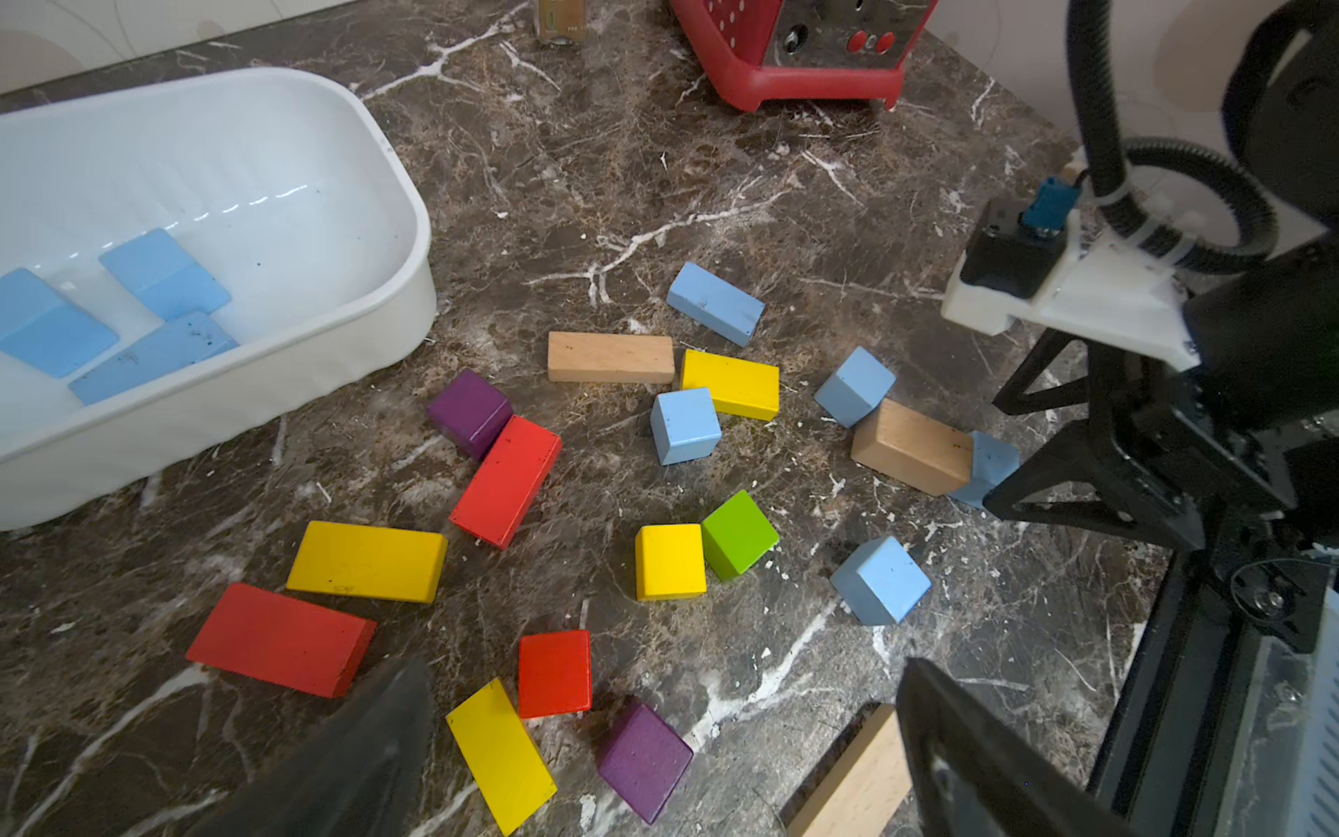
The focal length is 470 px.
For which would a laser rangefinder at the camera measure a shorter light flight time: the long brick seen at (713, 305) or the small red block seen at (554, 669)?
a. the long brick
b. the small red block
b
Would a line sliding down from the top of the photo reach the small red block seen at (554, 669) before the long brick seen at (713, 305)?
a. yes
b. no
b
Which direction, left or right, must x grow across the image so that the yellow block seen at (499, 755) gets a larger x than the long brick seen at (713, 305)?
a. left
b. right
a
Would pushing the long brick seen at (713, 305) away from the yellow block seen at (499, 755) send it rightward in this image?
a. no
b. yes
b
